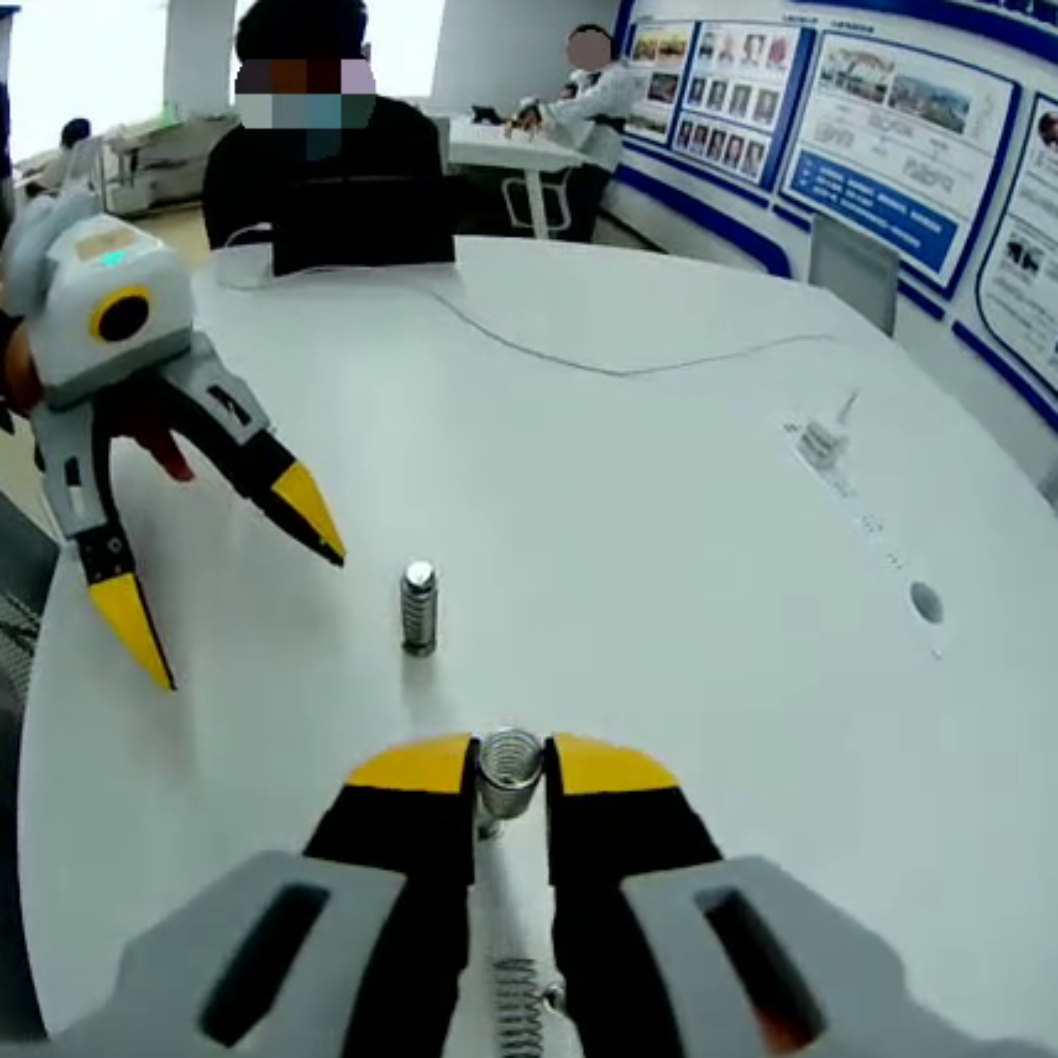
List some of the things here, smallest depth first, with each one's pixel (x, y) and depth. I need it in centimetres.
- silver metal cylinder: [507, 762]; 11.6 cm
- silver metal cylinder: [418, 582]; 20.1 cm
- white power plug: [824, 441]; 39.1 cm
- black laptop: [369, 221]; 52.6 cm
- gray mesh chair: [846, 263]; 119.2 cm
- blue white poster: [735, 100]; 220.9 cm

